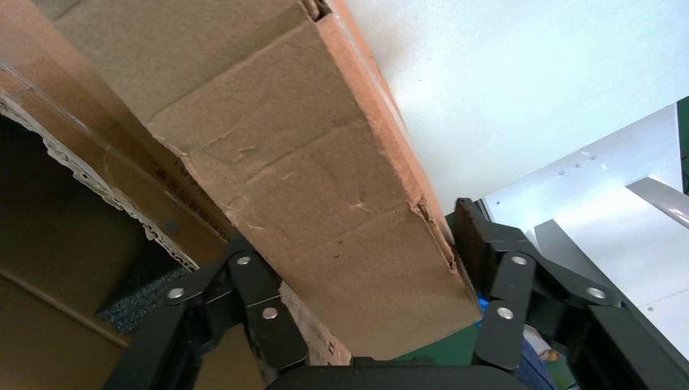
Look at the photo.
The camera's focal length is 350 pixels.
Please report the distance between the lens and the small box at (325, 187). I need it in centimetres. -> 10.6 cm.
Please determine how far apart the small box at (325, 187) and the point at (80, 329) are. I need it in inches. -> 15.4 in.
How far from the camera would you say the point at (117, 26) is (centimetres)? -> 8.1 cm.
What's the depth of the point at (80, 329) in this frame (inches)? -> 14.1 in.
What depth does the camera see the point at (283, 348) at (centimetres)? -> 8.3 cm.
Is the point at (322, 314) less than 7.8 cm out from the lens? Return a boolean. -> False
